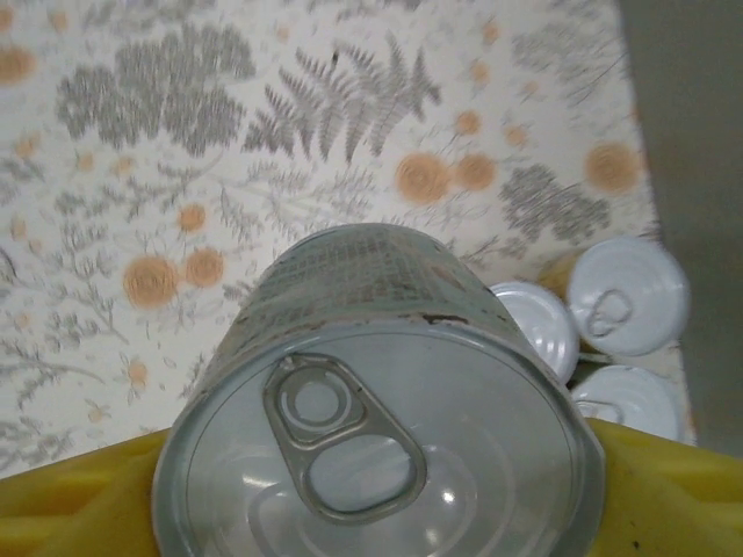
Edge to edge, the silvery pull-tab lid at pixel (326, 418) spans 1.9 centimeters.
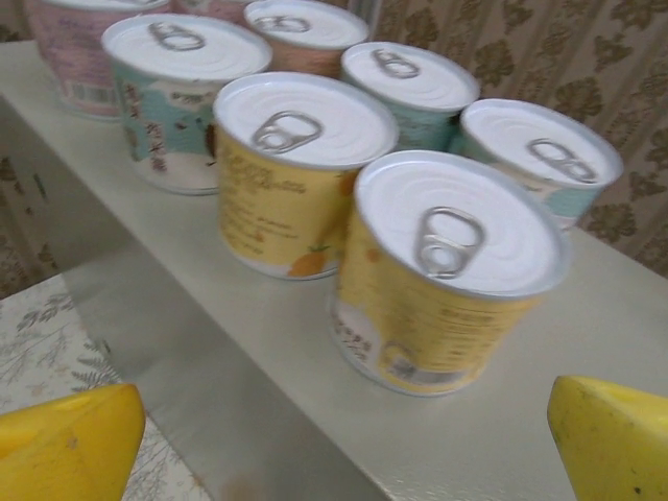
Edge to edge, the yellow can at pixel (453, 251) spans 6.5 centimeters.
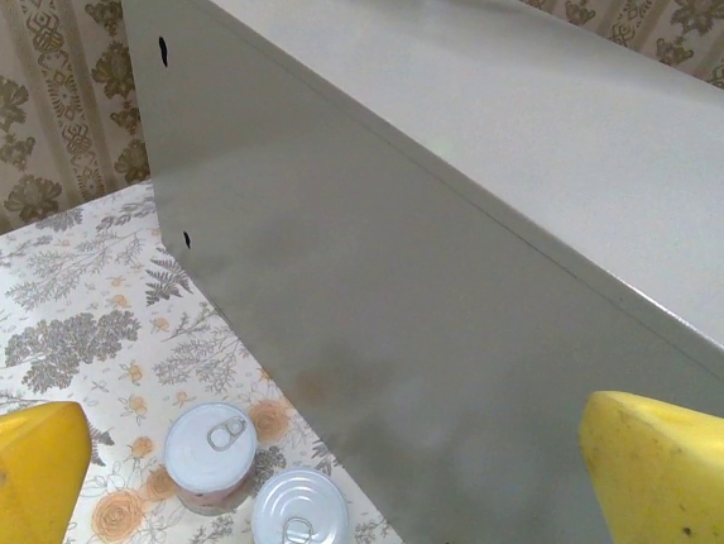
Edge to edge, the pink-labelled can at pixel (211, 443) spans 7.0 centimeters.
